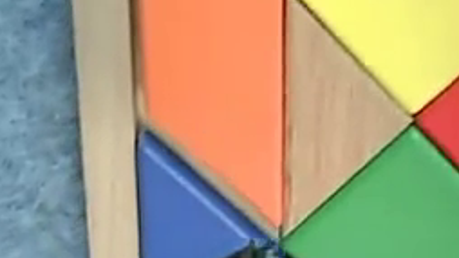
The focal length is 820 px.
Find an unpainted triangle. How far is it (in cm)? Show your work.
Position in the image: (340, 116)
Opposite edges: (286, 110), (403, 110)
Size in the image = 403 − 286 = 117 px
Physical size ≈ 2.3 cm
Distance = focal length × physical size ÷ size in the image = 820 × 2.3 ÷ 117 = 16.1 cm
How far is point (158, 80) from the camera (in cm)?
15.4
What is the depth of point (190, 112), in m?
0.157
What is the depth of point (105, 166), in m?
0.163
